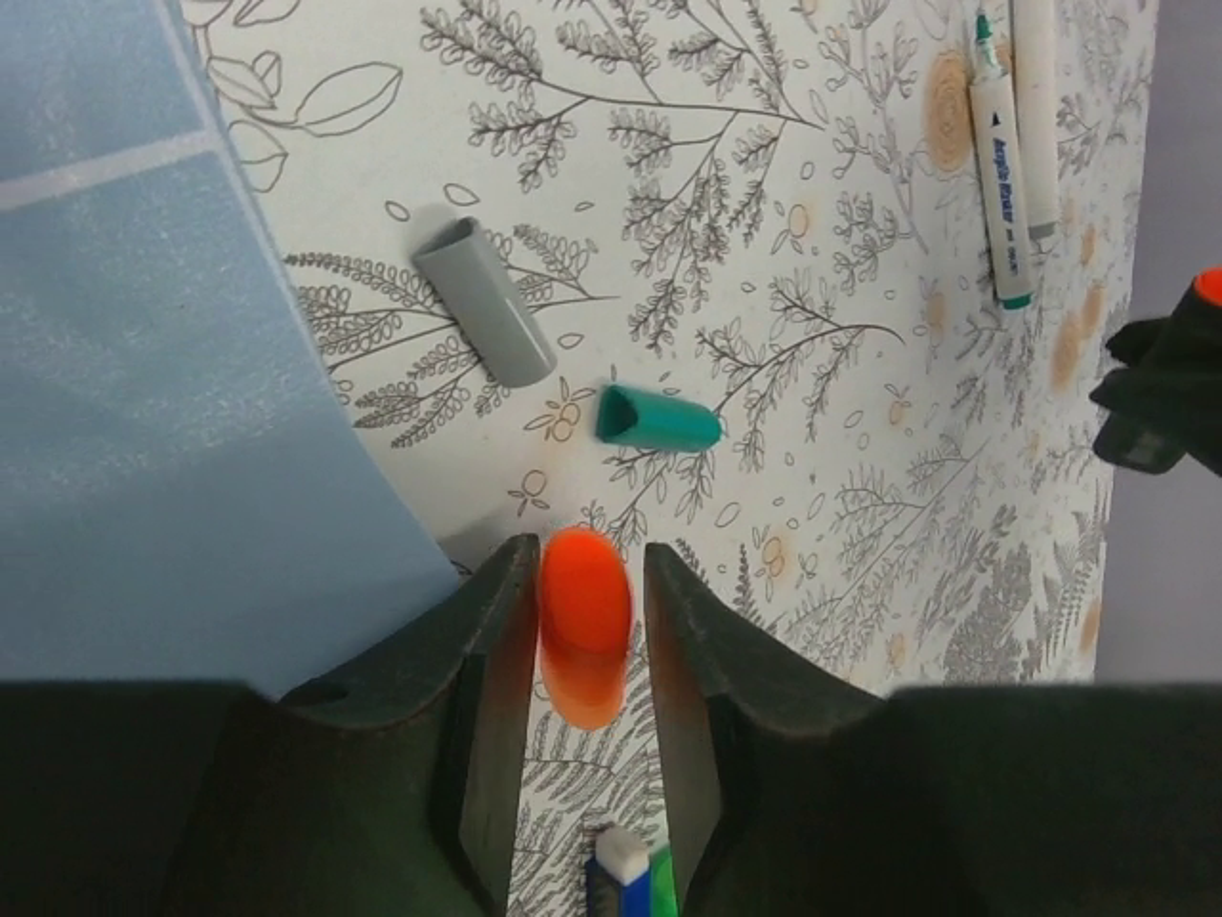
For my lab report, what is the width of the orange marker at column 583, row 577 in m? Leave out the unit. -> 0.016
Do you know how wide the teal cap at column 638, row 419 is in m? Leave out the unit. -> 0.012
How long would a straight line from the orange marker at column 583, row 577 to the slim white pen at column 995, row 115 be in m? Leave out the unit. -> 0.235
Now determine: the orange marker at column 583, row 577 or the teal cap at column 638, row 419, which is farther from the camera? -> teal cap
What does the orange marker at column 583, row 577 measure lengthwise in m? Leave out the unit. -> 0.039
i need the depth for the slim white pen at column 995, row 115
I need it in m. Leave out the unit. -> 0.258
